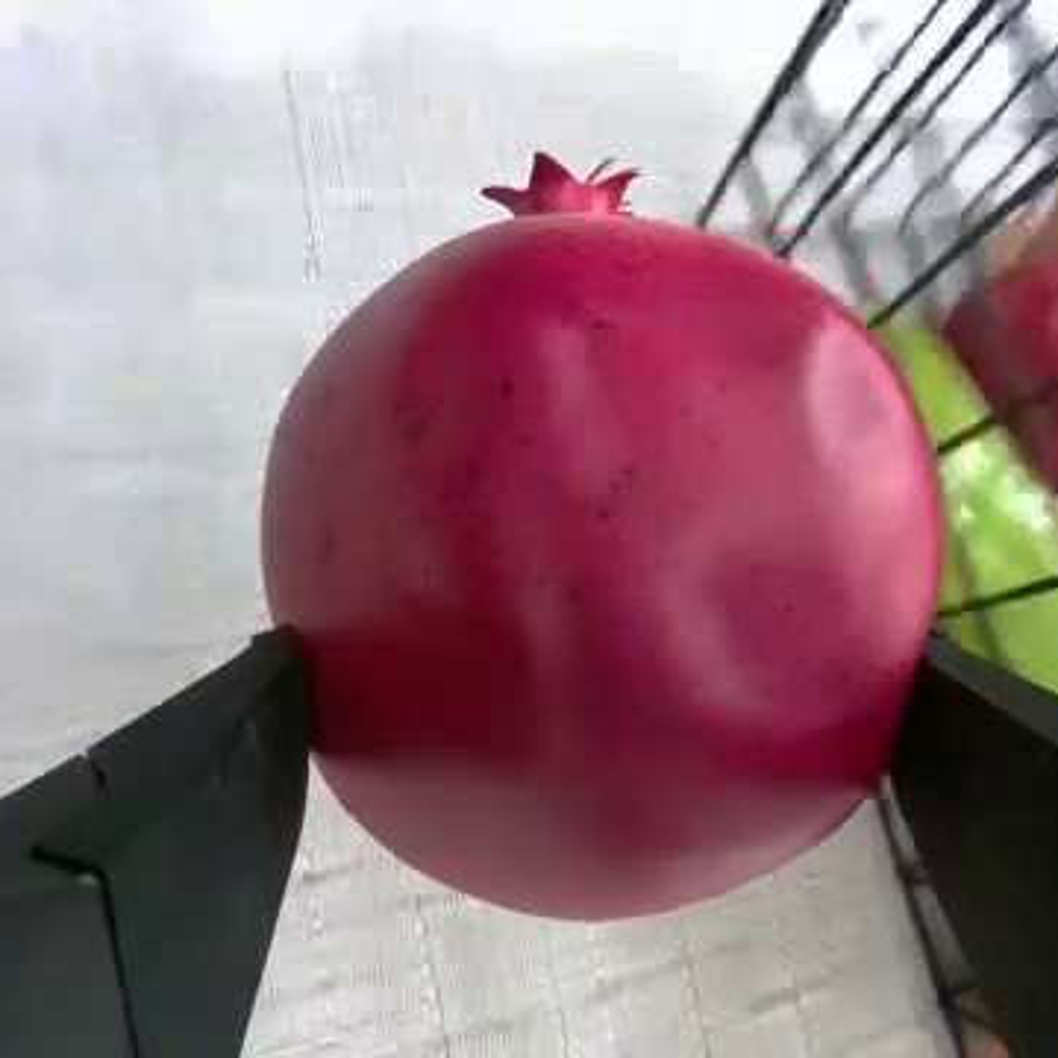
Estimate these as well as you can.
Prompt: width of the pomegranate? Give it in inches. A rough figure will do.
Response: ~3 inches.

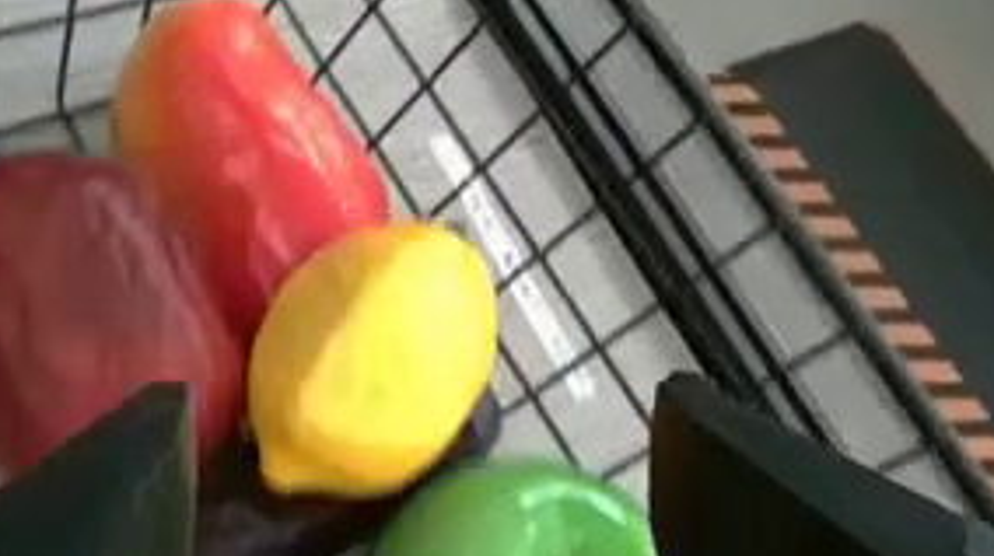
Prompt: width of the yellow pepper? Give it in inches. A rough figure will do.
Response: ~2 inches.

